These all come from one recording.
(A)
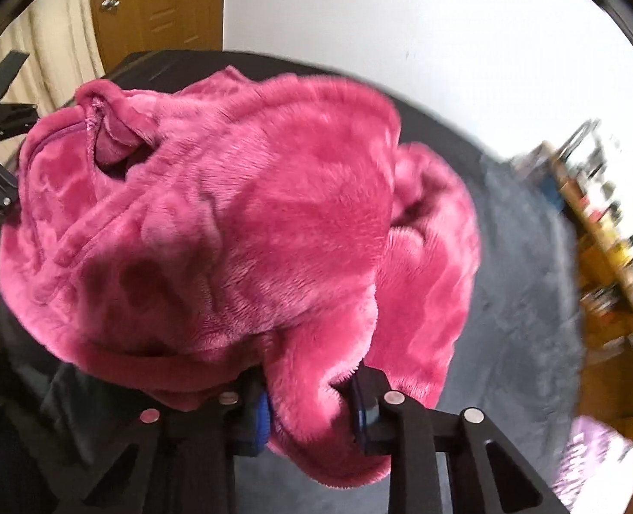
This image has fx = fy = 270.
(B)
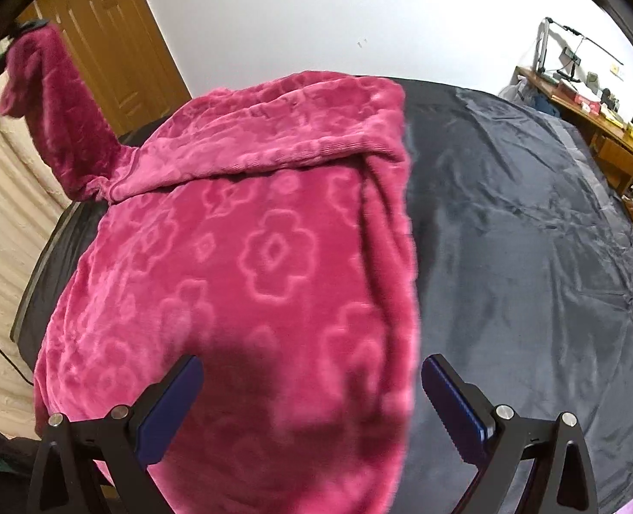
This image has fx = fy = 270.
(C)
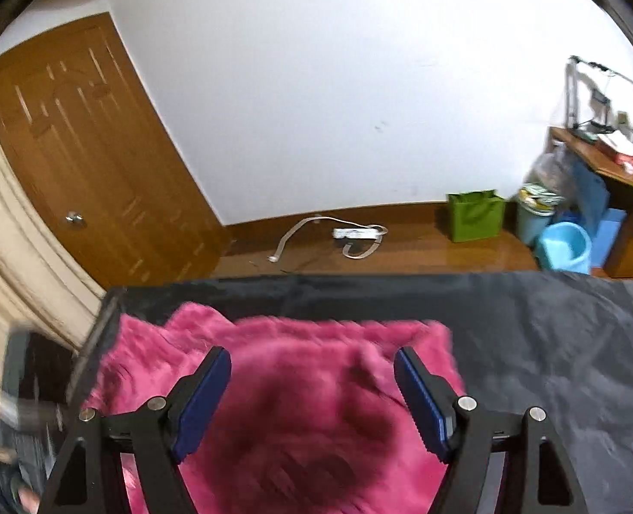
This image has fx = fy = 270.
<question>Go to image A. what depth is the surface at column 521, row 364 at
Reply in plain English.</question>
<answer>Estimated at 23.4 centimetres.</answer>
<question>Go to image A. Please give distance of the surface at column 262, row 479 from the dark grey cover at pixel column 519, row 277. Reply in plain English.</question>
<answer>About 38.4 centimetres.</answer>
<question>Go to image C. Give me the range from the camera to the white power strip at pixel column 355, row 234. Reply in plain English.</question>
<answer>149.9 centimetres from the camera.</answer>
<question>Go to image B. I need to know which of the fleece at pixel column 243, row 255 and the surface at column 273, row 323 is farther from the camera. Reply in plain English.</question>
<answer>Farther: the fleece at pixel column 243, row 255</answer>
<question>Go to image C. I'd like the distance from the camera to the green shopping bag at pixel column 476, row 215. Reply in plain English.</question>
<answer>Roughly 121.3 centimetres from the viewpoint.</answer>
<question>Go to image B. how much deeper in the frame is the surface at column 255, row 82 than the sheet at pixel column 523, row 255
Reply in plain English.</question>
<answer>by 122.0 centimetres</answer>
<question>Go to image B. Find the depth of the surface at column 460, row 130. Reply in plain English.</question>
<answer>Around 31.2 centimetres.</answer>
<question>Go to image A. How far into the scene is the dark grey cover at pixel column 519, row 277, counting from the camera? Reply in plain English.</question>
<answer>Close to 28.6 centimetres.</answer>
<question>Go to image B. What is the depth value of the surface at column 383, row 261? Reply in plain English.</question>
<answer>Estimated at 19.7 centimetres.</answer>
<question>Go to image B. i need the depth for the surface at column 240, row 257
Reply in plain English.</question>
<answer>Estimated at 22.7 centimetres.</answer>
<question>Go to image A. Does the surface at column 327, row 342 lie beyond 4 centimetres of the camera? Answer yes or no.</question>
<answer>yes</answer>
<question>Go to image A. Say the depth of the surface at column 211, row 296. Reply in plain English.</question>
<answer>The camera is 9.4 centimetres from the surface at column 211, row 296.</answer>
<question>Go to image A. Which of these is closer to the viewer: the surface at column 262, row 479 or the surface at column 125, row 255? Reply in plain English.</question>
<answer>The surface at column 125, row 255 is the nearer one.</answer>
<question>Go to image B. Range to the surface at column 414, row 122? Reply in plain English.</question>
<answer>About 33.8 centimetres from the camera.</answer>
